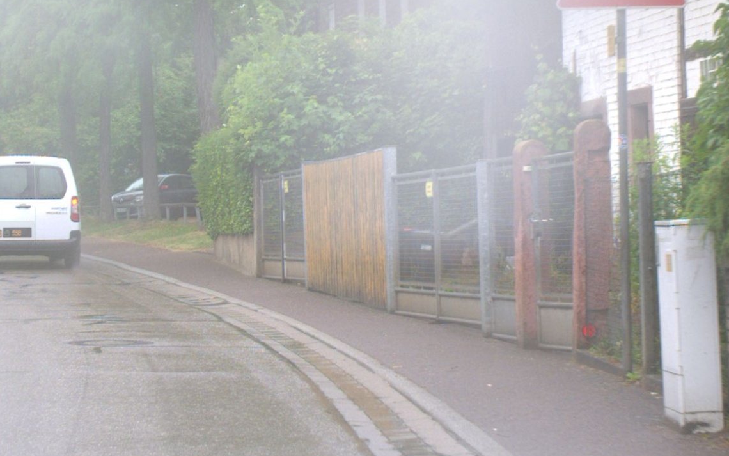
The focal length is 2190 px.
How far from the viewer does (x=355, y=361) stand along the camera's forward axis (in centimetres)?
1702

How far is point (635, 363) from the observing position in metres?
15.0

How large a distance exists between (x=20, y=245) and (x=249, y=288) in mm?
7568

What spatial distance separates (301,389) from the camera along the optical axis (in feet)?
48.8

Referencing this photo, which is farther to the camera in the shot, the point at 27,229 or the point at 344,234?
the point at 27,229

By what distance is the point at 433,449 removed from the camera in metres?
11.6

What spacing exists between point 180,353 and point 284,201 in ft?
42.6

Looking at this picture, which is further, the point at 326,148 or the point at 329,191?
the point at 326,148

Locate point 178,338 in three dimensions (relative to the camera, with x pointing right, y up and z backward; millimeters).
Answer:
(-1635, -965, -19167)

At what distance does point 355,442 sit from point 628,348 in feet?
13.3

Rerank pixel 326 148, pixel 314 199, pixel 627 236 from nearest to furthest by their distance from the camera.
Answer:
1. pixel 627 236
2. pixel 314 199
3. pixel 326 148

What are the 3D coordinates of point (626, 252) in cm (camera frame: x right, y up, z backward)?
(190, -17, -1604)

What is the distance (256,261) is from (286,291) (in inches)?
226

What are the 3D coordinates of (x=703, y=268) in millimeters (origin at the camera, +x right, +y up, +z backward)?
(1738, -207, -11340)

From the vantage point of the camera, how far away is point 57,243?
33851mm

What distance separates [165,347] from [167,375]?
8.53 ft

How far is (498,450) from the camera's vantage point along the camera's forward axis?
11547 millimetres

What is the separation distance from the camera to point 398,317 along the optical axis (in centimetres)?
2206

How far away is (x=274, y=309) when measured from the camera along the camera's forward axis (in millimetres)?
23749

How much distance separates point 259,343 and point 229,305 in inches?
230

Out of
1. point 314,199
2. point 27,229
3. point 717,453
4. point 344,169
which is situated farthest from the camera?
point 27,229

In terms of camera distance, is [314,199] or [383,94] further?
[383,94]

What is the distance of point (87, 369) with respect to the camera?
16270 millimetres
